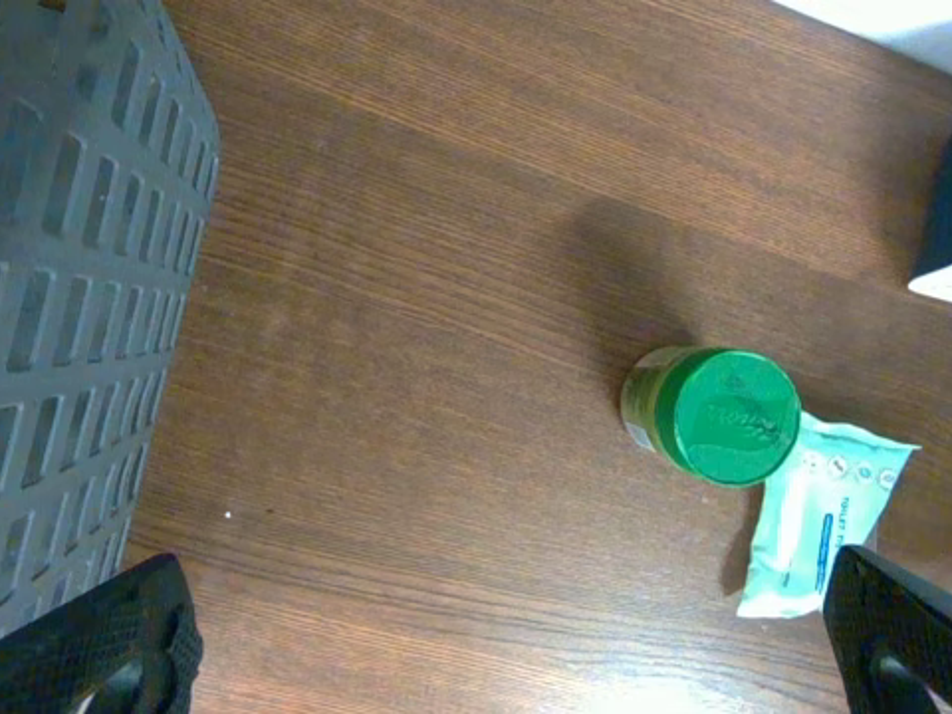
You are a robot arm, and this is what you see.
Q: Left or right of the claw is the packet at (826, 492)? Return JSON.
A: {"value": "right"}
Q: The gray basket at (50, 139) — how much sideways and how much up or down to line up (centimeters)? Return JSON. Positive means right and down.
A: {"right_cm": -11.6, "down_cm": -5.1}
